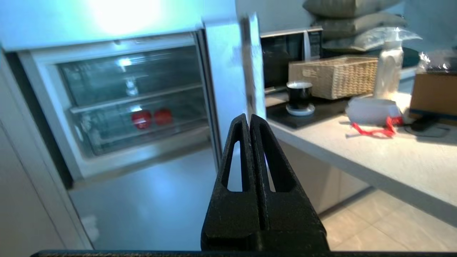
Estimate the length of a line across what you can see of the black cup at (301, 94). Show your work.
True size ≈ 8.1 cm
Opposite edges: (288, 94), (310, 94)
Size in pixels = 310 - 288 = 22 px
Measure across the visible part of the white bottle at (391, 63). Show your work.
True size ≈ 9.0 cm
Opposite edges: (378, 61), (401, 65)
Size in pixels = sqrt((401 - 378)^2 + (65 - 61)^2) = 23 px
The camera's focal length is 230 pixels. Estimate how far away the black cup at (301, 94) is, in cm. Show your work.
Depth = focal length * true size / size in pixels = 230 * 8.1 / 22 = 84.7 cm
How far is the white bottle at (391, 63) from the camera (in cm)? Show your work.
Depth = focal length * true size / size in pixels = 230 * 9.0 / 23 = 90.0 cm
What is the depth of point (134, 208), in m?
0.78
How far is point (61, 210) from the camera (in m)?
0.77
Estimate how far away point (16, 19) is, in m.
0.53
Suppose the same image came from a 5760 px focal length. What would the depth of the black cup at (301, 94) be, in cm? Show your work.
Depth = focal length * true size / size in pixels = 5760 * 8.1 / 22 = 2120.7 cm
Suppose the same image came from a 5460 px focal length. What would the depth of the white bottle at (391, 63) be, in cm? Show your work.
Depth = focal length * true size / size in pixels = 5460 * 9.0 / 23 = 2136.5 cm
